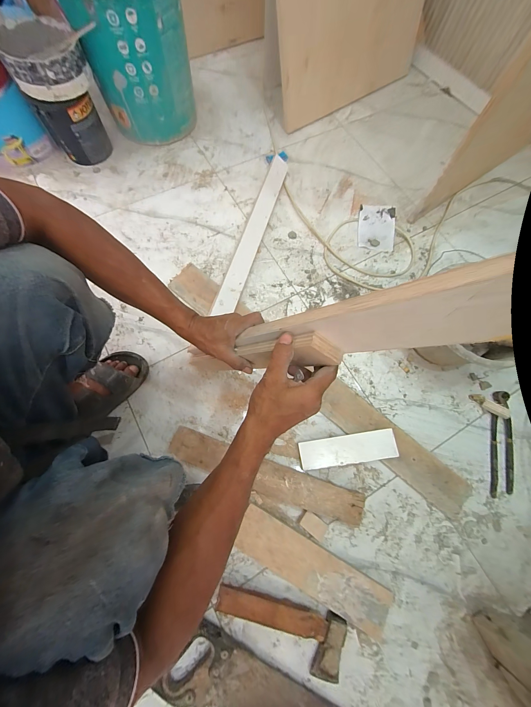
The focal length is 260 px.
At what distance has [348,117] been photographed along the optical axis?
922 millimetres

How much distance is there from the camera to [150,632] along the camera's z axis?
0.231 meters

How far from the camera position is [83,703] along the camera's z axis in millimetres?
176

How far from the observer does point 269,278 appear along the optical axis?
721 millimetres

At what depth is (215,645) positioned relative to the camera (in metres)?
0.454

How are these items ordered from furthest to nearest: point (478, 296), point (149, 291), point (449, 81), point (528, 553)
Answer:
point (449, 81) → point (528, 553) → point (149, 291) → point (478, 296)

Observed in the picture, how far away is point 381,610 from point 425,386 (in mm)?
468

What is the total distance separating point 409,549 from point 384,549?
51 mm

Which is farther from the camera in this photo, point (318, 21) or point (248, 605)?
point (318, 21)

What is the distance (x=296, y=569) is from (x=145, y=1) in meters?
1.233

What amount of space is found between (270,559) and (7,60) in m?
1.198

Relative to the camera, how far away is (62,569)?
0.165m

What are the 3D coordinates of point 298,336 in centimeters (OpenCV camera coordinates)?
(3.8, -1.9, 29.9)

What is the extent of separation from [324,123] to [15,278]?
3.568ft

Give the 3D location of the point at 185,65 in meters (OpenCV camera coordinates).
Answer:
(-0.226, -0.812, 0.731)

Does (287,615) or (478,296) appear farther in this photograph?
(287,615)

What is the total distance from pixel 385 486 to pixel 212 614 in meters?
0.425

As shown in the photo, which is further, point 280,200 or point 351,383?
point 280,200

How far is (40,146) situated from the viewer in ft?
2.490

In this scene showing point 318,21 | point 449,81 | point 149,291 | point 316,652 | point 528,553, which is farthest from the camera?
point 449,81

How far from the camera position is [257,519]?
1.723 feet

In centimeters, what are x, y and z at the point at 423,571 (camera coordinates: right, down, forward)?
(31.8, 44.0, 52.4)

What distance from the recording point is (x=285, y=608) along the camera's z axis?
0.479 meters
